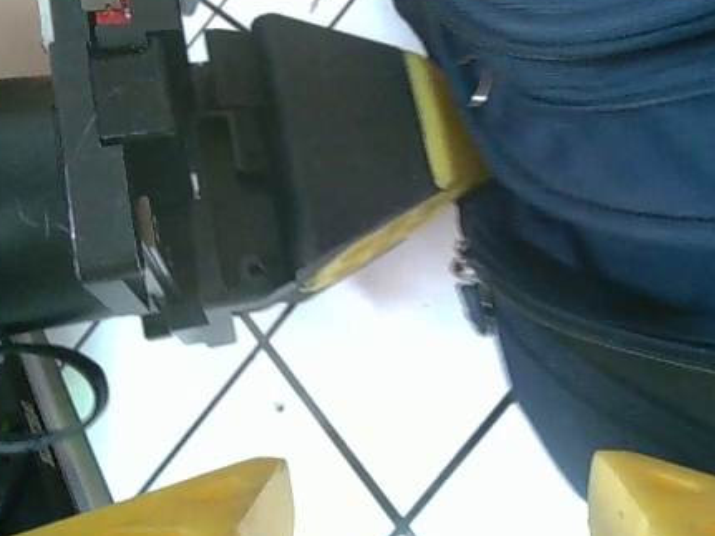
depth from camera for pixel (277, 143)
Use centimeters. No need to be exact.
14 cm
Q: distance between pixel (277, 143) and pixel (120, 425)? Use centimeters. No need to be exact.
22 cm
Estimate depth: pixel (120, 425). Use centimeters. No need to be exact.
31 cm
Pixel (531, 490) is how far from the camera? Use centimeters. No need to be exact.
19 cm
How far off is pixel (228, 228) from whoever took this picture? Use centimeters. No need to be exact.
14 cm
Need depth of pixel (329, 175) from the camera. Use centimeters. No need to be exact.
14 cm
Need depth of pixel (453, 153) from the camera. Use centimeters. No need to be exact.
15 cm
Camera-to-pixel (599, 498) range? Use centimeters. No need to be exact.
9 cm
